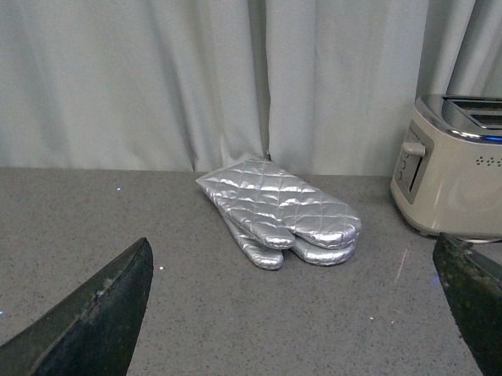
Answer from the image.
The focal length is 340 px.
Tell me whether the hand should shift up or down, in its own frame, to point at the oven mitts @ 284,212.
down
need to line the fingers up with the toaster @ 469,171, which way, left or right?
right
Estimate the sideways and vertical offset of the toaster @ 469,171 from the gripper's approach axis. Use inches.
right: 10.9 inches, down: 5.7 inches
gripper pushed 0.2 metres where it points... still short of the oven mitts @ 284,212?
yep
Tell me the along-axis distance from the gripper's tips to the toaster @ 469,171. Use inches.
12.6 inches
